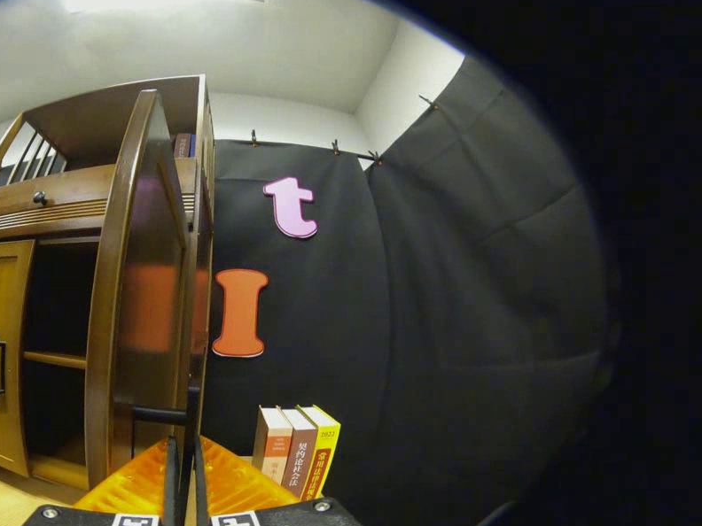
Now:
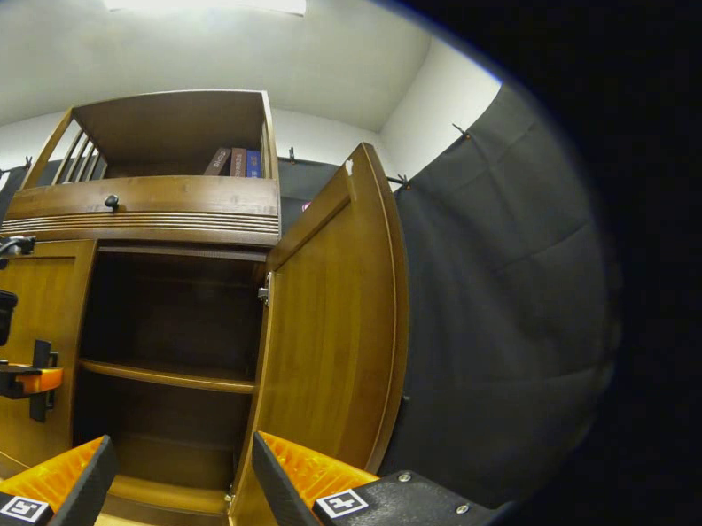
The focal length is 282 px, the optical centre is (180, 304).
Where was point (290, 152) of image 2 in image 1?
[251, 135]
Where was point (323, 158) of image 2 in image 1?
[288, 138]
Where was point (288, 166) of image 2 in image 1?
[248, 149]
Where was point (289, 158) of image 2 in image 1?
[250, 141]
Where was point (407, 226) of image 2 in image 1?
[379, 202]
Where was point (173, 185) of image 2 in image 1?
[99, 175]
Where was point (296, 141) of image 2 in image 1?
[261, 124]
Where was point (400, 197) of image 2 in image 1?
[372, 174]
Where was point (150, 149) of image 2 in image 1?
[103, 143]
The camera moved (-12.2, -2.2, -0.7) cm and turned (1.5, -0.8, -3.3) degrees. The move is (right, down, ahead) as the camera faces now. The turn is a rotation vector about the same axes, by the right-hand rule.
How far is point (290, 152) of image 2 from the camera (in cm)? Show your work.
In image 1: (251, 135)
Lens distortion: too large to triangulate
Depth ~ 105.2 cm
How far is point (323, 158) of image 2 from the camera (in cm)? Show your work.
In image 1: (288, 138)
Lens distortion: too large to triangulate
Depth ~ 151.3 cm
